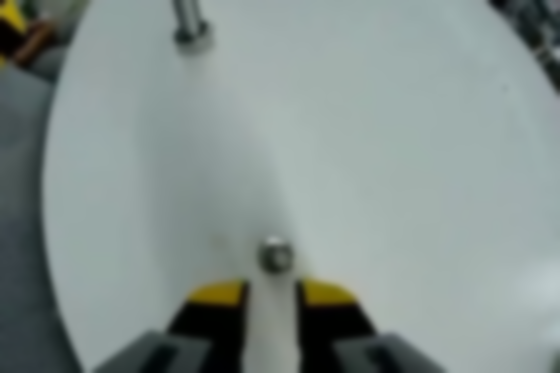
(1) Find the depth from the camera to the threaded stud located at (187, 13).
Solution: 6 inches.
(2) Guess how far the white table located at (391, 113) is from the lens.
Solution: 7 inches.
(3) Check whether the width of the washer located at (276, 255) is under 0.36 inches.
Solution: No.
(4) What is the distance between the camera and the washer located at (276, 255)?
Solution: 5 inches.
